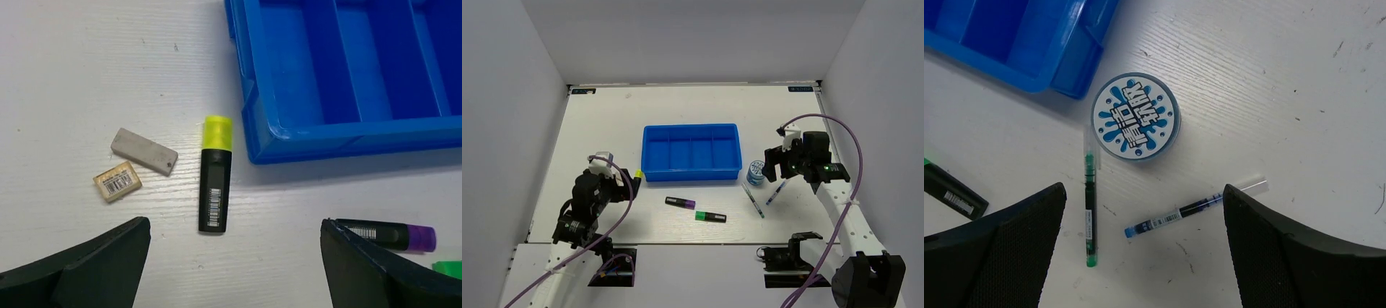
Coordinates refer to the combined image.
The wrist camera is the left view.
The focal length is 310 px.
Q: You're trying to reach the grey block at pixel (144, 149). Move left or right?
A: Left, I think.
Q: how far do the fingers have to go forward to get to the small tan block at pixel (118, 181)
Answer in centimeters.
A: I'd say 8.6 cm.
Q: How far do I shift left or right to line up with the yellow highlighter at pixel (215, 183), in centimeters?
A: Close to 2.1 cm left.
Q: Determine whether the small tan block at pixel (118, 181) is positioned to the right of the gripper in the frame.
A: no
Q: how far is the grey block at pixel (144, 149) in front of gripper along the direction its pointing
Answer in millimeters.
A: About 117 mm along the axis.
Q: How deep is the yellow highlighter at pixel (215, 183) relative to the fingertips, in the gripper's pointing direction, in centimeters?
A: 9.3 cm more.
